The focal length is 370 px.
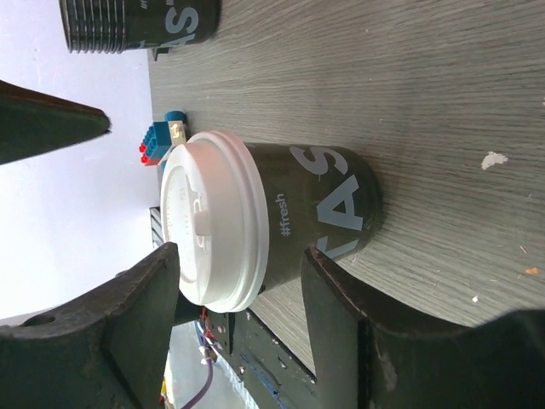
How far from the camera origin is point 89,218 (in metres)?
0.696

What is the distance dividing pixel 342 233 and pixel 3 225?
0.673 metres

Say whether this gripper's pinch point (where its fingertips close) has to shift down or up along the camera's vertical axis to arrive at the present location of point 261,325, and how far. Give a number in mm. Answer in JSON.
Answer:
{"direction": "down", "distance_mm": 103}

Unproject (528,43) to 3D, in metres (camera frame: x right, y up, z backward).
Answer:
(0.093, 0.058, -0.140)

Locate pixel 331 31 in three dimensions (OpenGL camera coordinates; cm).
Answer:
(3.5, 10.5, -22.7)

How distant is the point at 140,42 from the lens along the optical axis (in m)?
0.327

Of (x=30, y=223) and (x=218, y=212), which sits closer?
(x=218, y=212)

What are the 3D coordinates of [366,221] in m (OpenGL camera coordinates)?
(0.049, -0.009, -0.198)

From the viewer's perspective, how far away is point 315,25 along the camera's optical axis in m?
0.238

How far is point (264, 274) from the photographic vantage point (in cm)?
15.7

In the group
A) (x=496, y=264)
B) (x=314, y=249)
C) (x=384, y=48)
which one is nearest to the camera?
(x=314, y=249)

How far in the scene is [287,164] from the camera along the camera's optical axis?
0.563ft

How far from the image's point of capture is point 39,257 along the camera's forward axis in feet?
2.183

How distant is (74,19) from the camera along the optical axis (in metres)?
0.285

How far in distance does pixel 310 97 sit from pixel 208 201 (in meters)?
0.140

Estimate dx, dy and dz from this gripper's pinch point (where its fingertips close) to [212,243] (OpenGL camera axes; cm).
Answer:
(-1.0, 0.5, 0.5)

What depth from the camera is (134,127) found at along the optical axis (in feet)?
2.277

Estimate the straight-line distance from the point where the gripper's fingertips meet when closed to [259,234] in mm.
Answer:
11

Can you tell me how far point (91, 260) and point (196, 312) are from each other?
351 millimetres

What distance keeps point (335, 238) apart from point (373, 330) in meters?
0.113

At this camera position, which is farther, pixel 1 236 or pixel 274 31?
pixel 1 236

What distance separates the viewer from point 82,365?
2.32 inches

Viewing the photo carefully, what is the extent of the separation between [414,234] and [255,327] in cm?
23.8

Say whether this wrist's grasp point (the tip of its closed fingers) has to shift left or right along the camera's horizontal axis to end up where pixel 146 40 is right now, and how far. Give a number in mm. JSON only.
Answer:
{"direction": "left", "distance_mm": 102}

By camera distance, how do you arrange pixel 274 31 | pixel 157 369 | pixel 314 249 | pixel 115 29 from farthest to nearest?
pixel 115 29, pixel 274 31, pixel 314 249, pixel 157 369

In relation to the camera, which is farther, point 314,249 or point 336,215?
point 336,215

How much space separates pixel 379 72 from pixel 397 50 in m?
0.015
